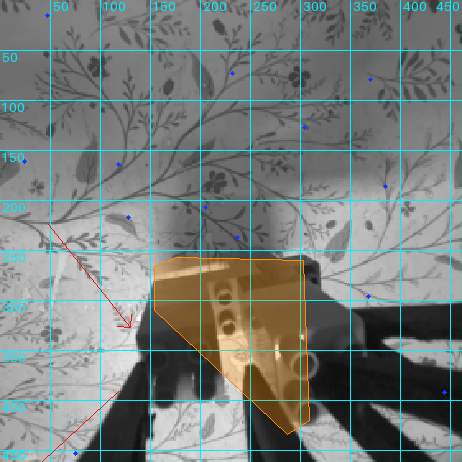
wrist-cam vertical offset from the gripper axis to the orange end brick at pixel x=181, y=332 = 1 cm up.
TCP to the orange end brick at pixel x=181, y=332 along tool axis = 1 cm.
